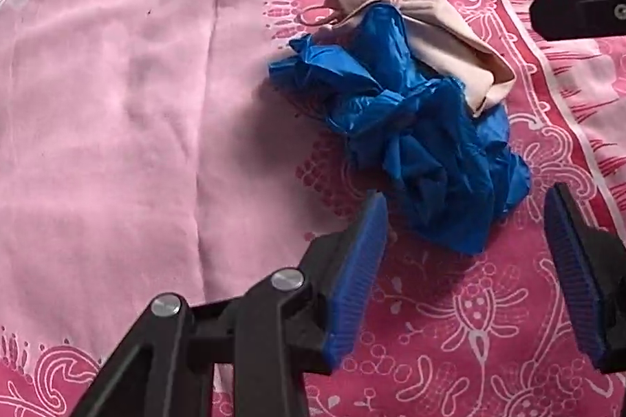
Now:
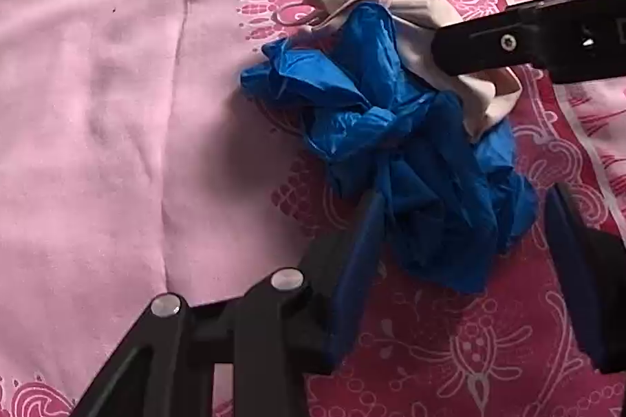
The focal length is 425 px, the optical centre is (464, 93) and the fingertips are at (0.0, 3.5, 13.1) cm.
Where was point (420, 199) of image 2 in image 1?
[426, 167]
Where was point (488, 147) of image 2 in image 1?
[485, 126]
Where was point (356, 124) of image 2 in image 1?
[371, 105]
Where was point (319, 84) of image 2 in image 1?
[339, 71]
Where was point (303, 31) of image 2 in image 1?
[324, 29]
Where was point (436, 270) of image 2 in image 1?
[440, 231]
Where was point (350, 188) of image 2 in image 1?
[365, 161]
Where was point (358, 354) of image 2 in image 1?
[371, 309]
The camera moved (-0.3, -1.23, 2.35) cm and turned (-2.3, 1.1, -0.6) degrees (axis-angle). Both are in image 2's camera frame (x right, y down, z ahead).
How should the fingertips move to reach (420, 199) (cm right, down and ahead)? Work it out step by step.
Match in image 1: (426, 167)
Lens distortion: small
Without the rotation = (426, 167) rotated by (2.3, -1.1, 0.6) degrees = (417, 149)
Shift in y = 149 - 199 = -50 px
Pixels from centre = 149 - 93 = 56 px
Depth = (focal length · move down - pixels from centre · move ahead) / shift = (425 · (-1.23) - 56 · 2.35) / (-50) = (-522.75 - 131.6) / (-50) = -654.35 / (-50) = 13.1 cm
Right of the camera = (x - centre x) · depth / focal length = (420 - 464) · 13.1 / 425 = -1.4 cm
Down from the camera = (y - centre y) · depth / focal length = (199 - 93) · 13.1 / 425 = 3.3 cm
Offset = (right, down, depth) - fingertips = (-1.4, 3.3, 13.1) - (0.0, 3.5, 13.1) = (-1.4, -0.2, 0.0) cm
If I closed now, would that point be between the fingertips? yes
